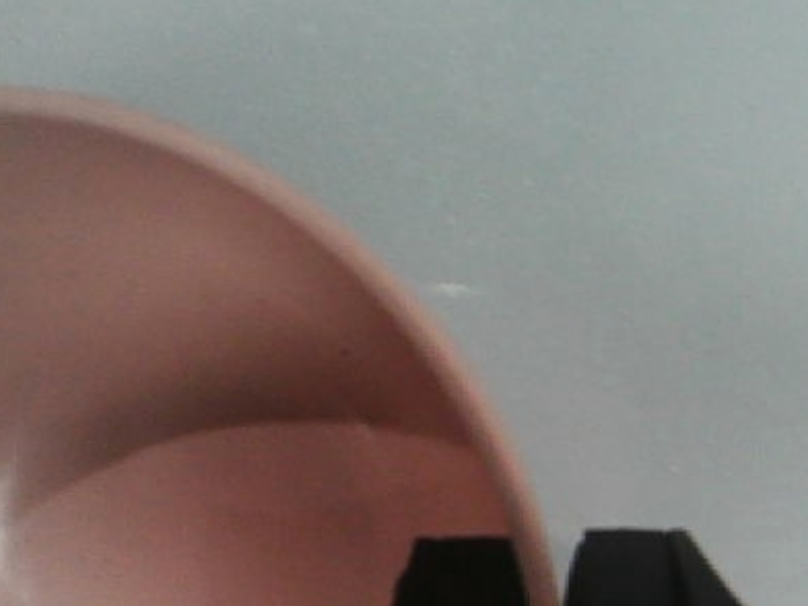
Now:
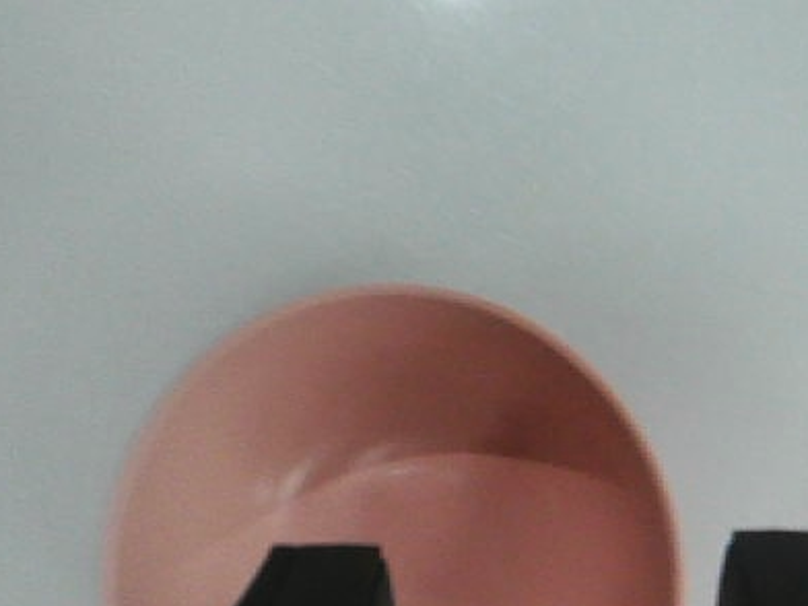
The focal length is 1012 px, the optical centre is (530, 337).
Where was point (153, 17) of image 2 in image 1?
out of view
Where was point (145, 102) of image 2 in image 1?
out of view
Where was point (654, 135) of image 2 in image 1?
out of view
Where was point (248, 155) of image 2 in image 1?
[82, 77]
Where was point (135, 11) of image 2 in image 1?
out of view
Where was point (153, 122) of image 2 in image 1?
out of view
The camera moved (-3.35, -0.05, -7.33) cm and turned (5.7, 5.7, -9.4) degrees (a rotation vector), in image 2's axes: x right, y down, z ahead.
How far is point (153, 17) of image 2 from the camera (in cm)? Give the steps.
Same point in image 1: out of view, so can't triangulate
Depth by eye: about 31.5 cm
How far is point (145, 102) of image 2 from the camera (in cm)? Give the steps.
Same point in image 1: out of view, so can't triangulate
Depth by eye: about 31.0 cm
